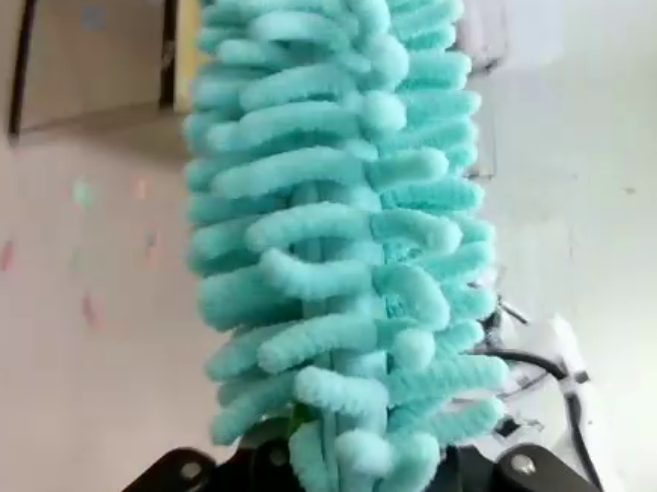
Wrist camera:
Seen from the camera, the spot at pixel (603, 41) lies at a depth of 3.36 metres.
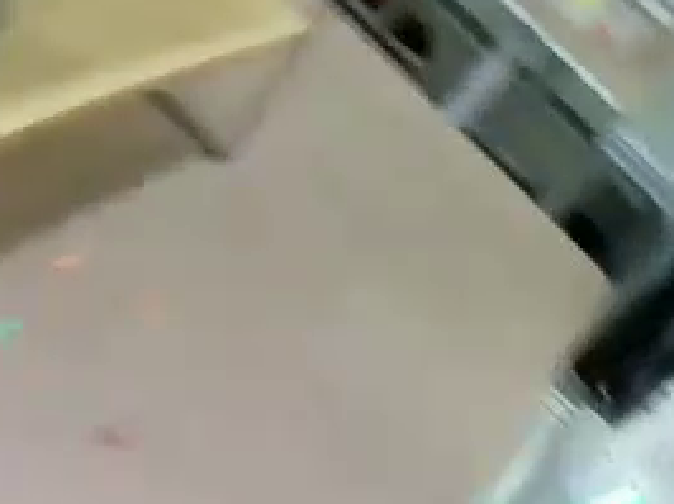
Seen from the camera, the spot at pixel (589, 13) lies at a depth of 2.46 metres.
